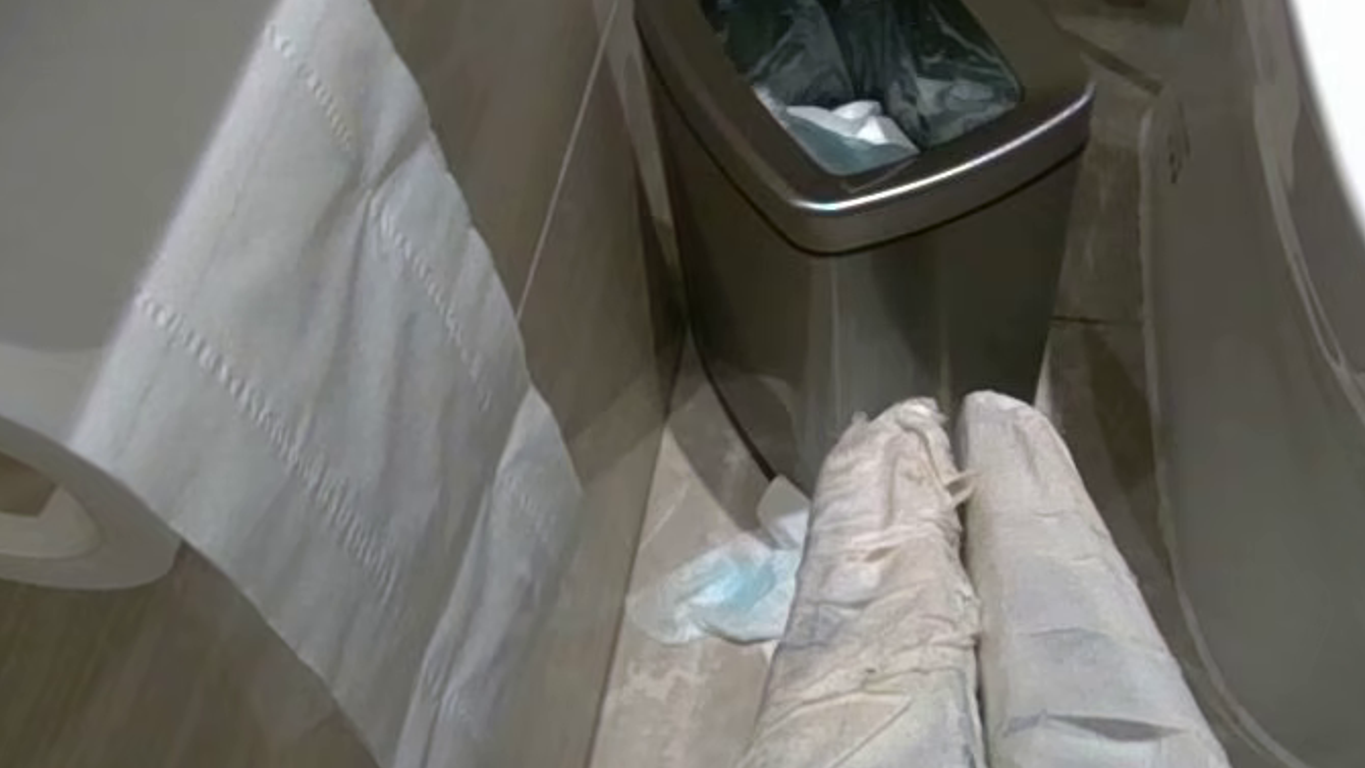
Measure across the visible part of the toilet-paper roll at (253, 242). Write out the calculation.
Real size ≈ 11.0 cm
Opposite edges: (80, 585), (372, 9)
Apparent size = √((372 - 80)² + (585 - 9)²) = 646 px
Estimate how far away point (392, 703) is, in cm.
28.0
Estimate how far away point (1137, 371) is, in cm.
93.3
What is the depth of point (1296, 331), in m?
0.493
